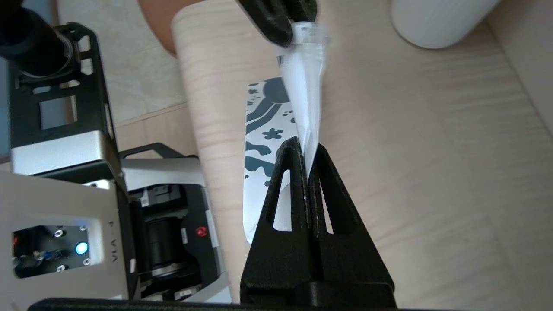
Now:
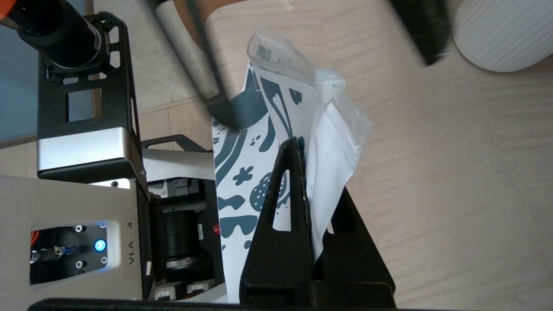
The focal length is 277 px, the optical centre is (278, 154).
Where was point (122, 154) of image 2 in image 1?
[100, 156]
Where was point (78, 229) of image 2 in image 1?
[58, 234]
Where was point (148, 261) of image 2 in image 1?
[132, 259]
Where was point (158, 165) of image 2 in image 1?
[137, 174]
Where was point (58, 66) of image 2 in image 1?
[28, 75]
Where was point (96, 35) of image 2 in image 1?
[65, 44]
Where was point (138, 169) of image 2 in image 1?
[116, 171]
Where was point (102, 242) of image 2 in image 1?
[83, 245]
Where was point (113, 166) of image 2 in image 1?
[91, 168]
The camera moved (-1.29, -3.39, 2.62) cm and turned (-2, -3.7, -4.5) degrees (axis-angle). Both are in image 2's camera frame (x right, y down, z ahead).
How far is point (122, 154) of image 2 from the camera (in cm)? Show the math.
Match in image 1: (100, 156)
Lens distortion: small
Without the rotation = (100, 156) rotated by (2, 3.7, 4.5) degrees = (125, 134)
Parallax in y = 134 − 154 = -20 px
Pixels from centre = 134 − 154 = -20 px
Depth = (focal length × move down − pixels from centre × move ahead) ÷ parallax = (277 × (-3.39) − (-20) × 2.62) ÷ (-20) = (-939.03 − (-52.4)) ÷ (-20) = -886.63 ÷ (-20) = 44.3 cm
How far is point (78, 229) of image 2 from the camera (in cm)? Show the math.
Match in image 1: (58, 234)
Lens distortion: small
Without the rotation = (58, 234) rotated by (2, 3.7, 4.5) degrees = (83, 204)
Parallax in y = 204 − 229 = -25 px
Pixels from centre = 204 − 154 = 50 px
Depth = (focal length × move down − pixels from centre × move ahead) ÷ parallax = (277 × (-3.39) − 50 × 2.62) ÷ (-25) = (-939.03 − 131) ÷ (-25) = -1070.03 ÷ (-25) = 42.8 cm
